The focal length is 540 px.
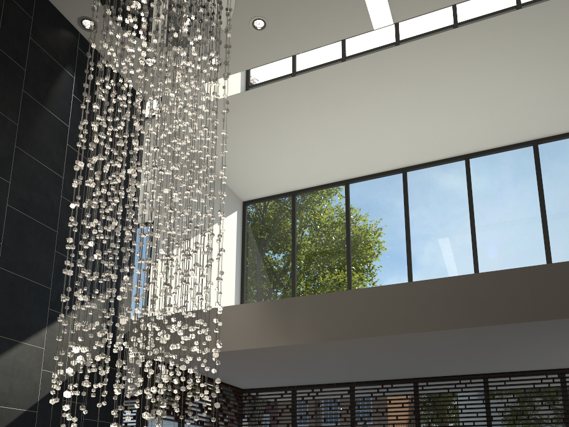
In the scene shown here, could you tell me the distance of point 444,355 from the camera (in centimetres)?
561

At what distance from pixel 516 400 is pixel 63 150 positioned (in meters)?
5.77

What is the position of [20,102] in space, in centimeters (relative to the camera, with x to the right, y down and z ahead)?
(-232, -94, 509)

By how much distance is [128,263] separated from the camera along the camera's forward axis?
596 cm

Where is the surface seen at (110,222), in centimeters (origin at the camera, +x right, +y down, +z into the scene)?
(-185, 10, 584)

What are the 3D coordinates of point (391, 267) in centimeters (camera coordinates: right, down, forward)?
(151, 76, 766)

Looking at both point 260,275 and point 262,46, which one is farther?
point 260,275

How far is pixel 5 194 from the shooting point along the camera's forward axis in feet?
15.2

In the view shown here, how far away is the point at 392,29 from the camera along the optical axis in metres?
6.09

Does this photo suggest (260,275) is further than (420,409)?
Yes

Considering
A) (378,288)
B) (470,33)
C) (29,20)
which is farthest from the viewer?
(470,33)

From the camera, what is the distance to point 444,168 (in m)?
8.03

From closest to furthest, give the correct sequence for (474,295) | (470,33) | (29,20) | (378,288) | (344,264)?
(474,295)
(378,288)
(29,20)
(470,33)
(344,264)

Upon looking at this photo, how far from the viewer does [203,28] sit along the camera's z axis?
5.77m

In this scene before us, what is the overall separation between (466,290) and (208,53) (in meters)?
3.43

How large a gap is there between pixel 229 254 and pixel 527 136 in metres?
4.43

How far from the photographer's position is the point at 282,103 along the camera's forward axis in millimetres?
7069

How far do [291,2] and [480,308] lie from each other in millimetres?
3424

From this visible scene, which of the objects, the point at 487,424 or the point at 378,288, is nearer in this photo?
the point at 378,288

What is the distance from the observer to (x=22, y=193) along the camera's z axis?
15.8 ft

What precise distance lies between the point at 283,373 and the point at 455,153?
3.94 m

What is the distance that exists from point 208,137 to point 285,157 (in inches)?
131

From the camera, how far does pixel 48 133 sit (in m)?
5.31
